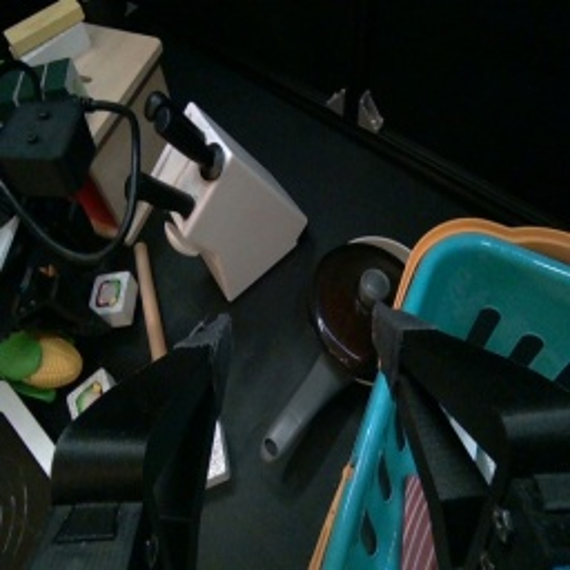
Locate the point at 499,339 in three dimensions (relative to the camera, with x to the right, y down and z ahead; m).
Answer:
(0.171, 0.032, 0.275)

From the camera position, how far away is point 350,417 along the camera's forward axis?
34.8 centimetres

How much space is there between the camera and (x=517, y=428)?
2.80 inches

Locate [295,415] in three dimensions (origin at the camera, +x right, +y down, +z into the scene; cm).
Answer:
(1.0, 9.0, 32.5)

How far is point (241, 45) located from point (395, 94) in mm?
294

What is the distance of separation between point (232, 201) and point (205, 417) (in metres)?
0.24

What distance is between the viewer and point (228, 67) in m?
0.63

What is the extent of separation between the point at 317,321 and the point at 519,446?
285 mm

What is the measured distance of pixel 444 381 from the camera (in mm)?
93

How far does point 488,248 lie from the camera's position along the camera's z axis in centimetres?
23.8

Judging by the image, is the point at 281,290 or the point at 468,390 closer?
the point at 468,390

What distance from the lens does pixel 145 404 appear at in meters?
0.08

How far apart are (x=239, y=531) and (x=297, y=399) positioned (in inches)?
4.04

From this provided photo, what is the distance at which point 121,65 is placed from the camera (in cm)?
45.0

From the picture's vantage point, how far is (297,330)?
1.295 ft

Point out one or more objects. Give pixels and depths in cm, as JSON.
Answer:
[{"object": "white block", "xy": [234, 212], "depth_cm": 34.7}, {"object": "dark pan", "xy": [357, 301], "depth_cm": 34.6}]

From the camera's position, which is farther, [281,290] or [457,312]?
[281,290]
